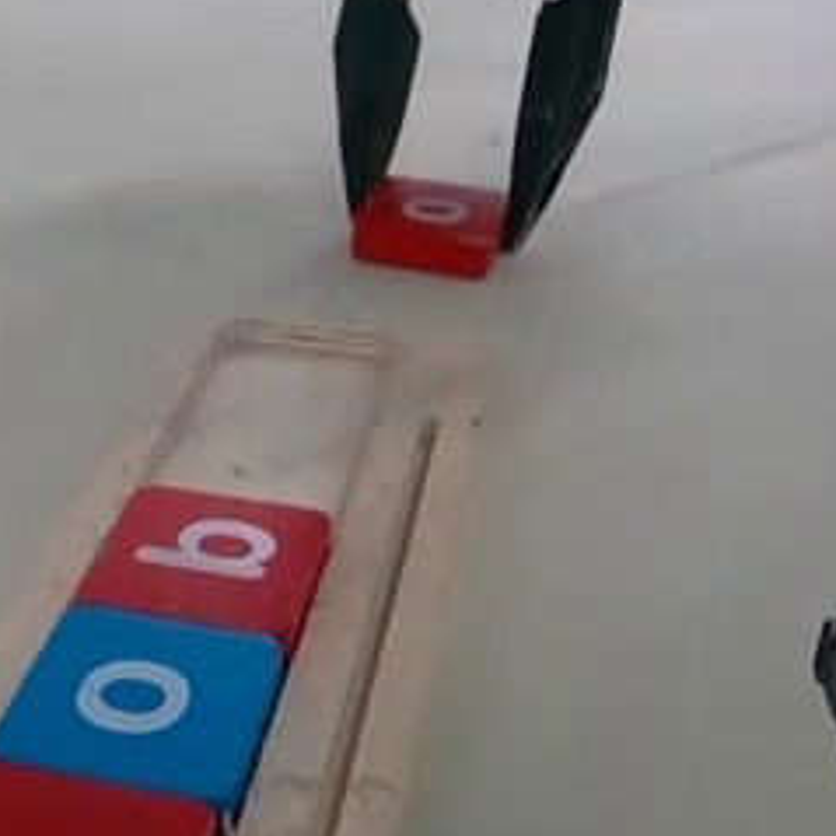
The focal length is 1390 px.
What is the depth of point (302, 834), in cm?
17.8
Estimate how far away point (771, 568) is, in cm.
23.7
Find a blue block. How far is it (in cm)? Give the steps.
Location: (141, 704)
Opposite edges: (28, 674), (263, 728)
Apparent size = sqrt((263 - 28)^2 + (728 - 674)^2) = 241 px
True size ≈ 3.4 cm
Depth = focal length * true size / apparent size = 1390 * 3.4 / 241 = 19.6 cm
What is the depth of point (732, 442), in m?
0.268
